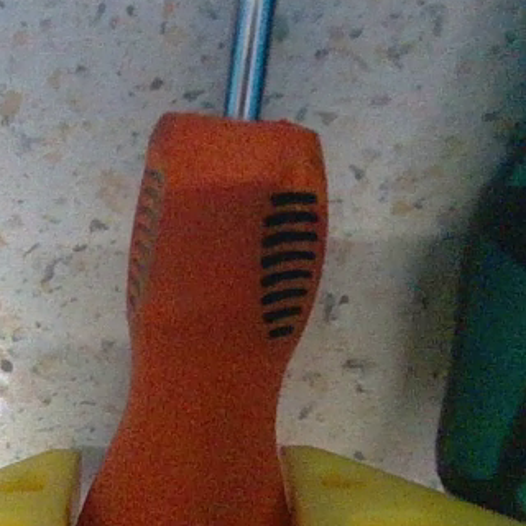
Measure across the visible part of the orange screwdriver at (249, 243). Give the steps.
True size ≈ 2.1 cm
Edges: (133, 232), (323, 250)
Apparent size = √((323 - 133)² + (250 - 232)²) = 191 px
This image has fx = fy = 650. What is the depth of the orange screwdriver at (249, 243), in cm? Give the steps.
Depth = focal length · true size / apparent size = 650 · 2.1 / 191 = 7.1 cm
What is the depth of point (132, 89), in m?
0.08
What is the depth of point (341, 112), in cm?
8.1
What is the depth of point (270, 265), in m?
0.07
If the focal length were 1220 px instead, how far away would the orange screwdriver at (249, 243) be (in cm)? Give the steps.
Depth = focal length · true size / apparent size = 1220 · 2.1 / 191 = 13.4 cm
